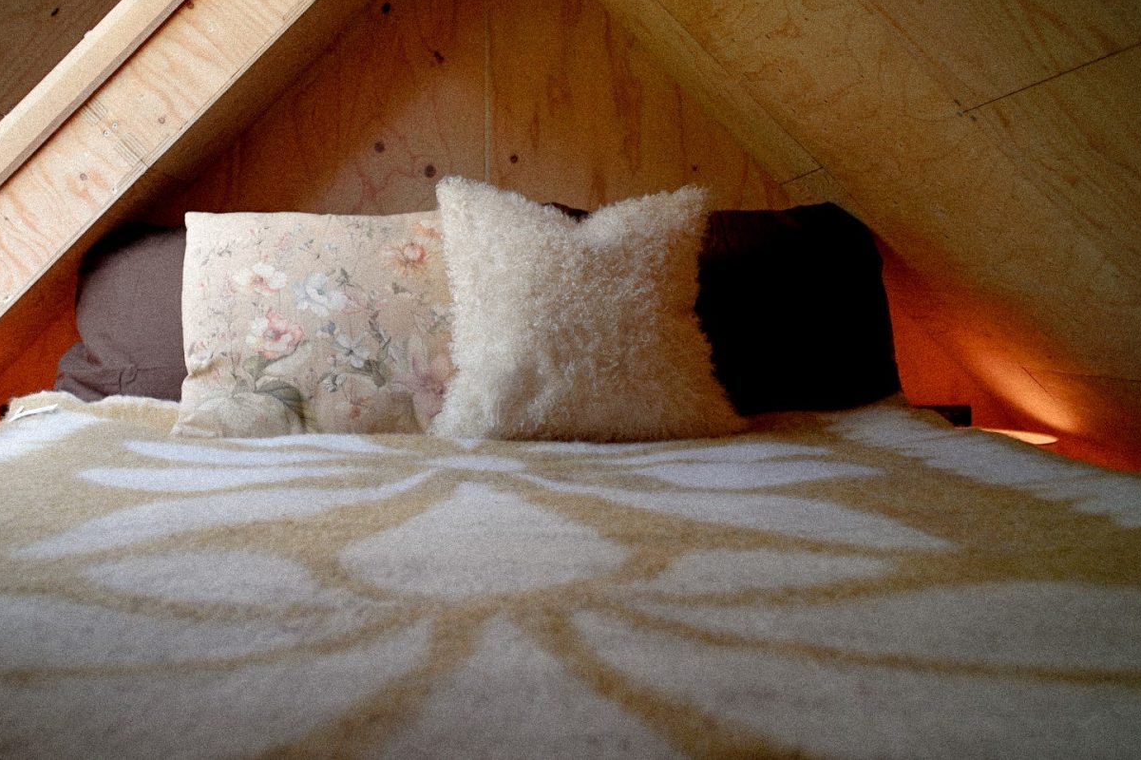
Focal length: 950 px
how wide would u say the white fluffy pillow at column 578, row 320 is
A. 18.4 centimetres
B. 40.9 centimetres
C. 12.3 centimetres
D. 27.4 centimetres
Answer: B
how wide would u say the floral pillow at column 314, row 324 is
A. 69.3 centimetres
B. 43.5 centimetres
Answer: B
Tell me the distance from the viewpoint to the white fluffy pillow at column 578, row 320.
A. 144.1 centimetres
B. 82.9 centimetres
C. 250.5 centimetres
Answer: A
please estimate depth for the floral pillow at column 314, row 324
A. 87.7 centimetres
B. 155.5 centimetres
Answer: B
